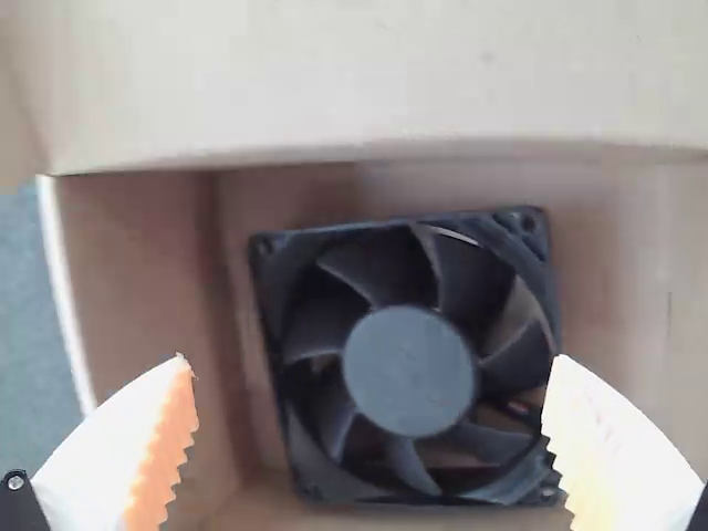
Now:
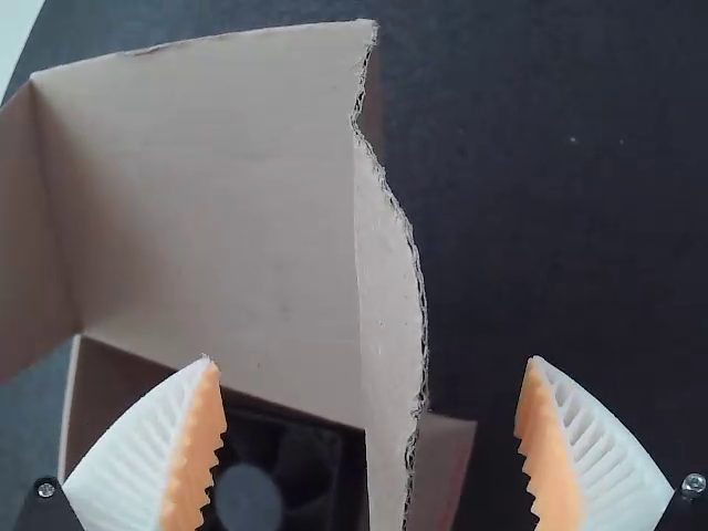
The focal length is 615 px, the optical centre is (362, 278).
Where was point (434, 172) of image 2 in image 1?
out of view
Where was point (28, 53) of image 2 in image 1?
out of view
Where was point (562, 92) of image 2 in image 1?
out of view
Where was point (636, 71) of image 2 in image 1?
out of view
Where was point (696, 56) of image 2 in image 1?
out of view
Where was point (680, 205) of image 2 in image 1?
out of view
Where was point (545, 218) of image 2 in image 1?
out of view
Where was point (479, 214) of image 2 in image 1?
out of view
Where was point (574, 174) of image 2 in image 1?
out of view
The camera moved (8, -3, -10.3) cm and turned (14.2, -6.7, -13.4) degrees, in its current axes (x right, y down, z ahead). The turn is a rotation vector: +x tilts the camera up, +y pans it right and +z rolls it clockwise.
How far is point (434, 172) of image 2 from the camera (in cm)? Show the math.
Same point in image 1: out of view, so can't triangulate
Estimated depth ≈ 30.1 cm
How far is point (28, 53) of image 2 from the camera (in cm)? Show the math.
Same point in image 1: out of view, so can't triangulate
Estimated depth ≈ 53.0 cm
